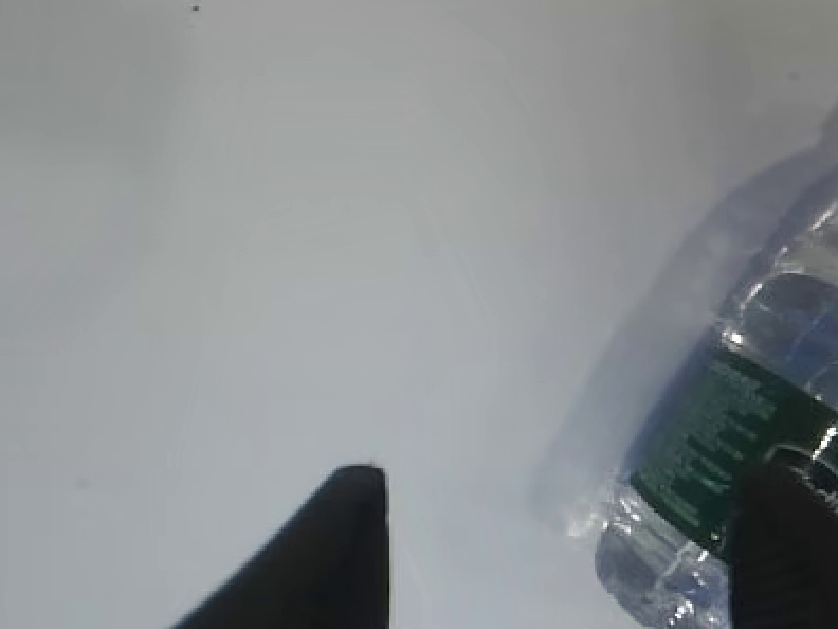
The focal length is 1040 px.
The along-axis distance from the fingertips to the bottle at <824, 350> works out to 17.0cm.
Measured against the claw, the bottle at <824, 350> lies right.
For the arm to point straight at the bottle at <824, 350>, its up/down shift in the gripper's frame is 5.8cm down.
